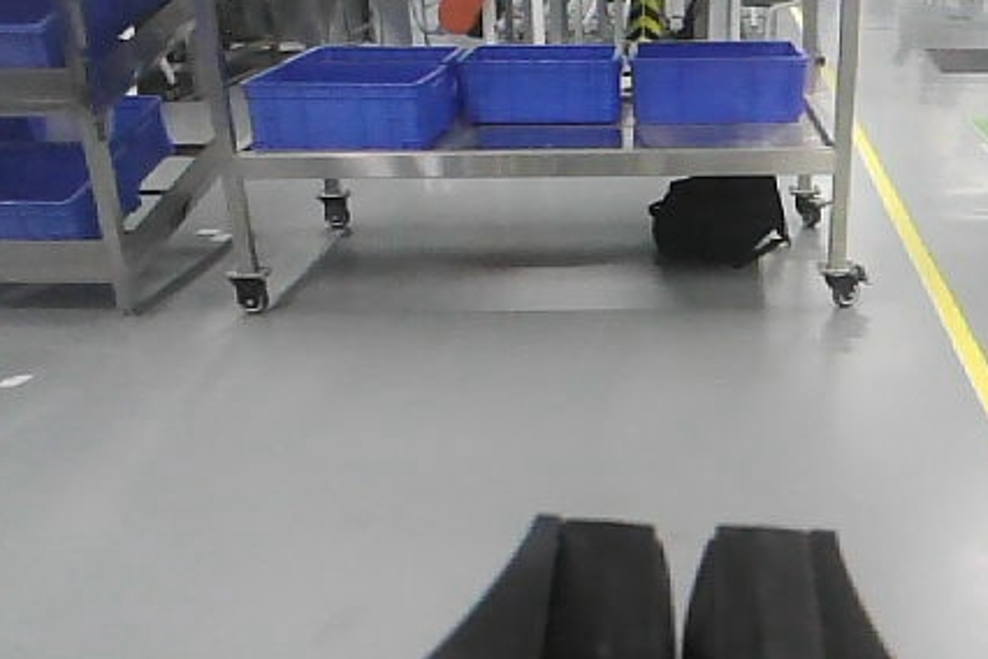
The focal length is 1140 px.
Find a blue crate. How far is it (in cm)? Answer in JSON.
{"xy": [339, 98], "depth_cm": 253.1}
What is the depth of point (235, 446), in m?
2.09
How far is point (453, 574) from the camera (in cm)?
171.9
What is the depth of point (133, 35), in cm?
277.2
